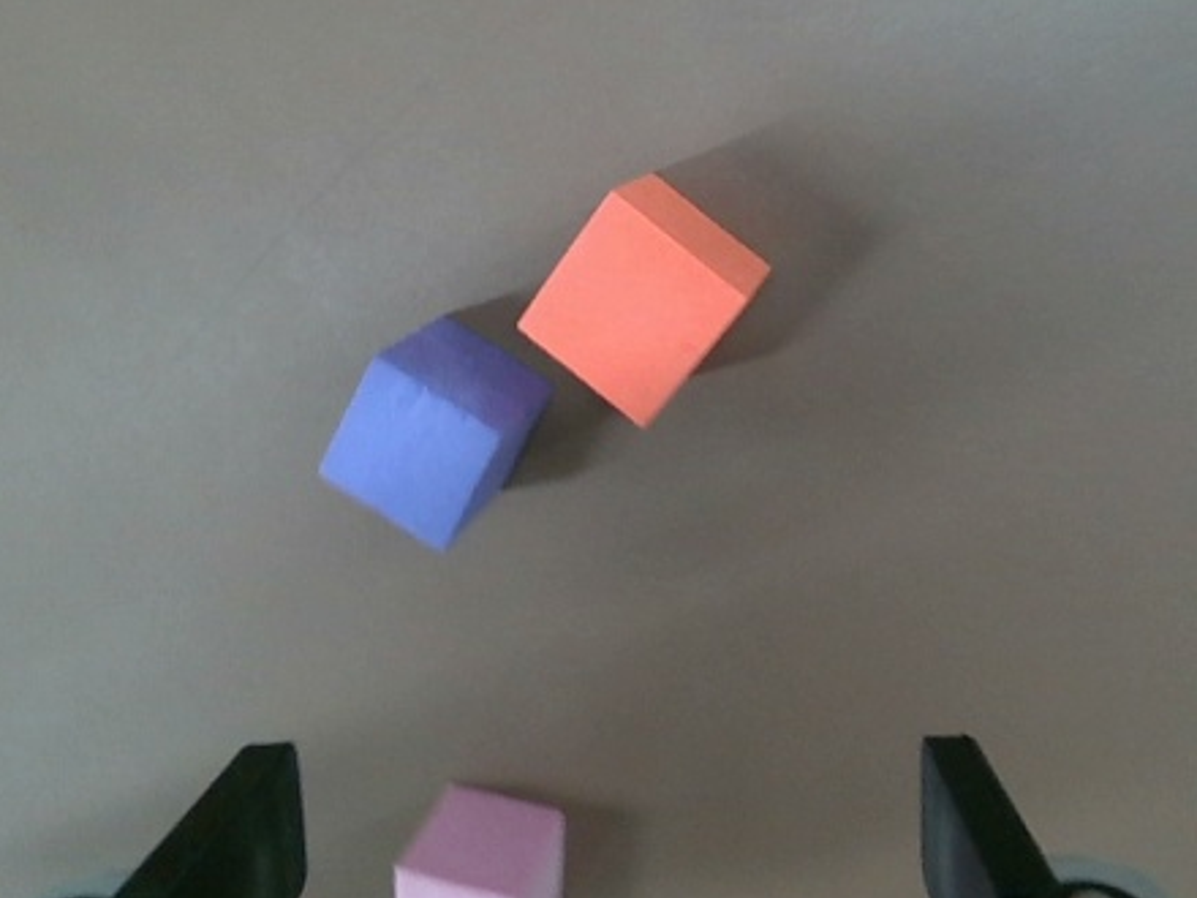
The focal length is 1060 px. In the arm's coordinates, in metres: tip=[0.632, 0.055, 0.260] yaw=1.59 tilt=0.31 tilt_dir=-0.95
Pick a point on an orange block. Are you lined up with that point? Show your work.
Orange block: at (643, 297)
Going straight down, the gripper lands at: (825, 328)
Error right in the picture ≈ -0.057 m
Error up in the picture ≈ 0.024 m
Picture right, in the arm's axes = (cos(yaw), sin(yaw)) = (cos(1.59), sin(1.59)) = (-0.019, 1.000)
Picture up, in the arm's axes = (-sin(yaw), cos(yaw)) = (-1.000, -0.019)
Move = error right × picture right + error up × picture up = -0.057 × (-0.019, 1.000) + 0.024 × (-1.000, -0.019) = (-0.023, -0.057) m
New position = tip + move = (0.632, 0.055) + (-0.023, -0.057) = (0.609, -0.002) m
Distance to move = √((-0.023)² + (-0.057)²) = 0.061 m
Lined up (within 0.02 m)? 0.061 ≥ 0.02, so no
